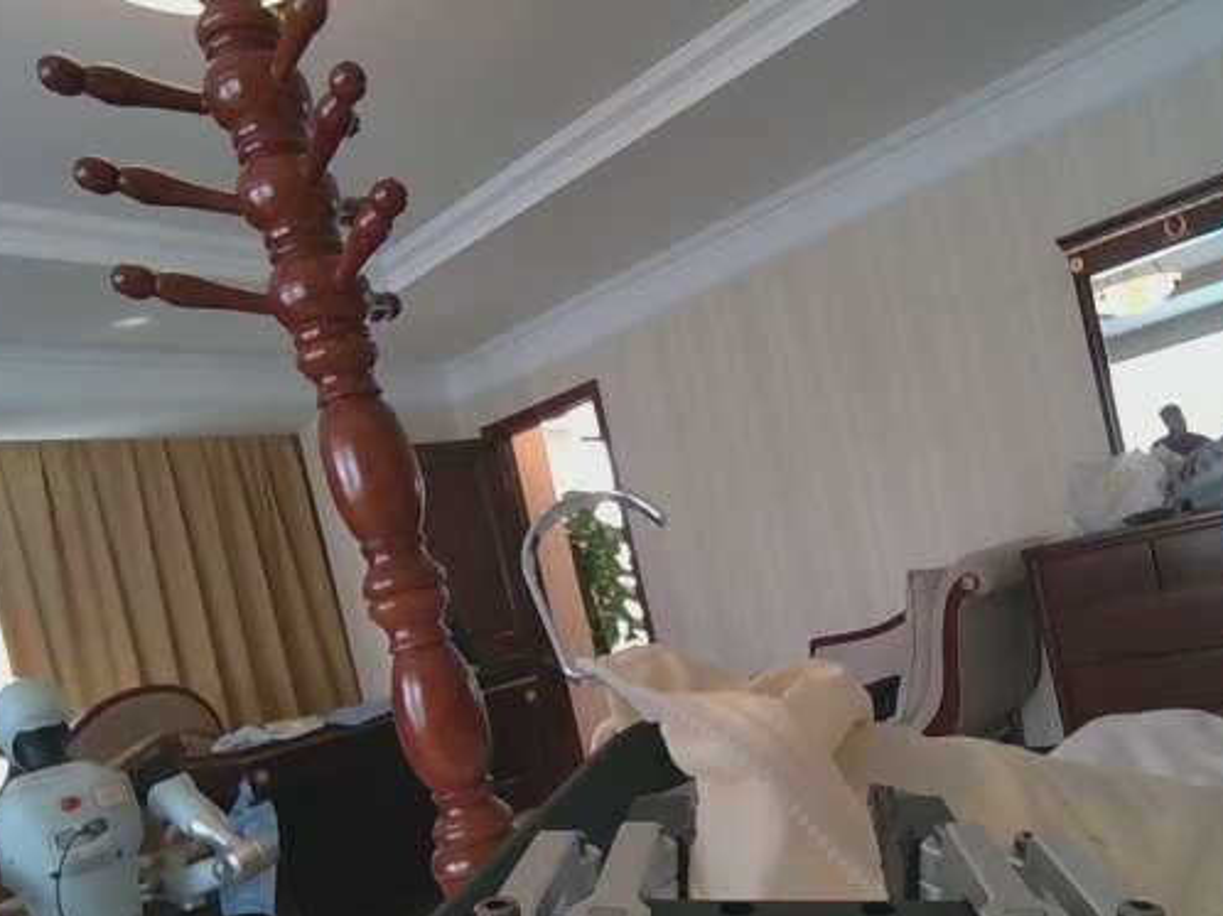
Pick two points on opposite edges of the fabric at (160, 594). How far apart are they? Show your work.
Real size ≈ 119.7 cm
Edges: (156, 439), (163, 682)
Size in pixels = √((163 − 156)² + (682 − 439)²) = 243 px
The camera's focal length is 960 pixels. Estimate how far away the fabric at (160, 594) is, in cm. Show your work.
Distance from the camera = focal length × real size / size in pixels = 960 × 119.7 / 243 = 472.9 cm
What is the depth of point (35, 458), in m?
4.279
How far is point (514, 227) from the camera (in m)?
3.647
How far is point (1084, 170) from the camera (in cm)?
329.0
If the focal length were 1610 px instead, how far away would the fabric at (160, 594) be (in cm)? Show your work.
Distance from the camera = focal length × real size / size in pixels = 1610 × 119.7 / 243 = 793.1 cm
